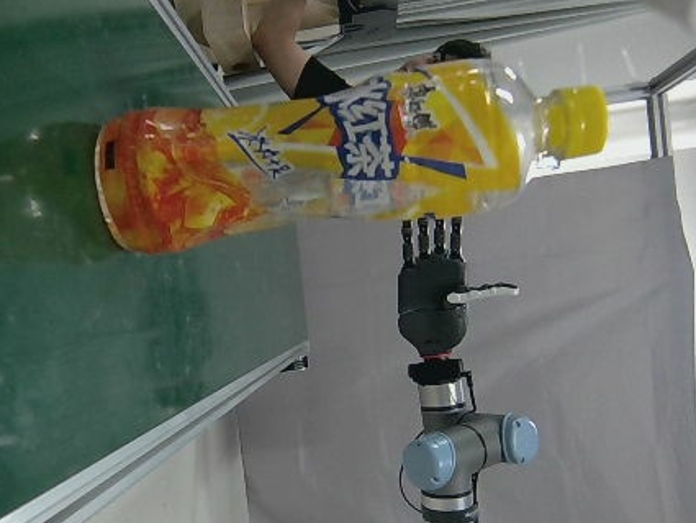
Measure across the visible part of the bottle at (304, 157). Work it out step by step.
True span: about 22.1 cm
Opposite edges: (96, 183), (607, 120)
Span in pixels = sqrt((607 - 96)^2 + (183 - 120)^2) = 515 px
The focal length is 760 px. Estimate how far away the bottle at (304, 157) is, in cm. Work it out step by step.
Distance = focal length * true span / span in pixels = 760 * 22.1 / 515 = 32.6 cm
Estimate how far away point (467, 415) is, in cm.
117.9
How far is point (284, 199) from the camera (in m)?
0.35
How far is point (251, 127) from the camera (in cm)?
33.8
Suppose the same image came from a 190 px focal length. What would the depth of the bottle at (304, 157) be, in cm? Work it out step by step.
Distance = focal length * true span / span in pixels = 190 * 22.1 / 515 = 8.2 cm
